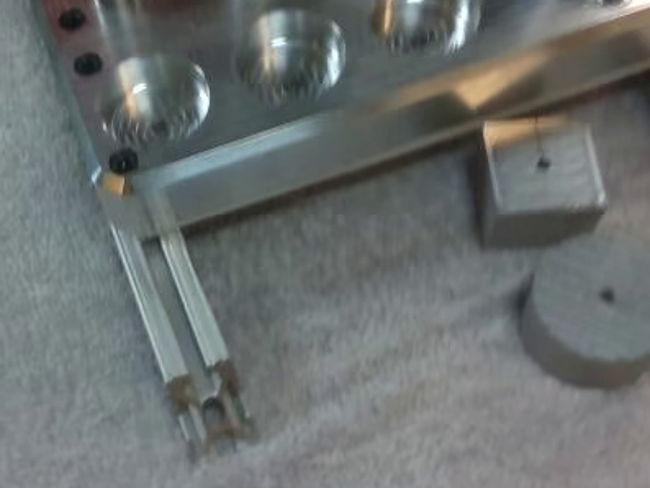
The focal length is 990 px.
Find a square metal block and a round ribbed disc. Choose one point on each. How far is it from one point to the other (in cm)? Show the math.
Square metal block: at (541, 187), depth ≈ 36.2 cm
Round ribbed disc: at (603, 308), depth ≈ 34.1 cm
Offset in the image plane ≈ 4.7 cm
Depth offset = 36.2 − 34.1 = 2.1 cm
Straight-line distance = √(offset in the image plane² + depth offset²) = √(4.7² + 2.1²) = 5.1 cm
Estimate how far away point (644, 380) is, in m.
0.359
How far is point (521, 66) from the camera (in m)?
0.361
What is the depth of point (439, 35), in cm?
36.5
